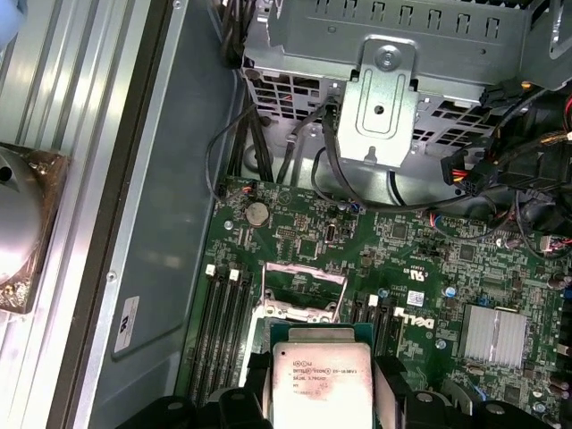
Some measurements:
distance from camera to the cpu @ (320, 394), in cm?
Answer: Looks like 14 cm.
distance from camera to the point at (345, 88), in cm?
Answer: Looks like 24 cm.
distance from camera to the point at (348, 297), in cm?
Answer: Looks like 30 cm.
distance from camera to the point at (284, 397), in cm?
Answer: Looks like 14 cm.
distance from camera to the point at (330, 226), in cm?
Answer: Looks like 29 cm.
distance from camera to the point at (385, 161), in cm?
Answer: Looks like 23 cm.
